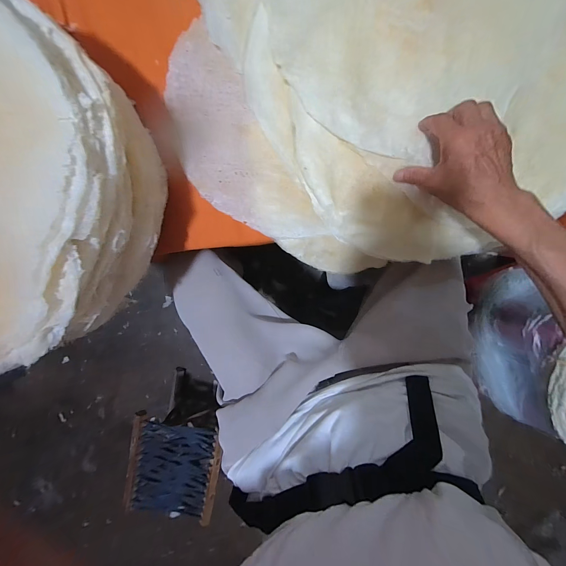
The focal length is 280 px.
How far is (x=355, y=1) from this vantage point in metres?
0.33

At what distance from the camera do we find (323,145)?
367 mm

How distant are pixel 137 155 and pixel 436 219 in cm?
40.6

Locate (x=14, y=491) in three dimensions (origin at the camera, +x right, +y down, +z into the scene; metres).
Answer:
(-0.985, 0.765, 1.008)

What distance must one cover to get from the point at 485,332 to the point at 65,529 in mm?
1577

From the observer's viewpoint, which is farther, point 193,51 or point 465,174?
point 193,51

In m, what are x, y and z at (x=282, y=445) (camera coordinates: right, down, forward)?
(0.000, 0.230, 0.389)

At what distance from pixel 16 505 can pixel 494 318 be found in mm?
1694

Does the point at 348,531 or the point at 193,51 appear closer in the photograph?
the point at 348,531

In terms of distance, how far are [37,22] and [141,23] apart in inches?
6.67

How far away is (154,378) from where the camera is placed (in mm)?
1018

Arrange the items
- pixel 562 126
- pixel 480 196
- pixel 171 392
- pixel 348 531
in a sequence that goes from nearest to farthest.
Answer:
pixel 348 531
pixel 480 196
pixel 562 126
pixel 171 392

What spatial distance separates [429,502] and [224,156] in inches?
18.14

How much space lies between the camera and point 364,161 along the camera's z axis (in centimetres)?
37.1

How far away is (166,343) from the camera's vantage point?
99.9 cm

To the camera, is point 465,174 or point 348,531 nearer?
point 348,531

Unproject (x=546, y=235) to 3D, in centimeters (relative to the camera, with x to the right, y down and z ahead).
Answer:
(25.4, -4.6, 26.5)

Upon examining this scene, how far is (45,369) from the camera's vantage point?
968 mm

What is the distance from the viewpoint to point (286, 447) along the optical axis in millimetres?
386

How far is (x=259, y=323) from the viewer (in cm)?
47.9

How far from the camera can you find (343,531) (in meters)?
0.25

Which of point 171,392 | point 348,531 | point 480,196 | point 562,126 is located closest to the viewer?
point 348,531

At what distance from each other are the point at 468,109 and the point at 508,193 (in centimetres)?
11.0
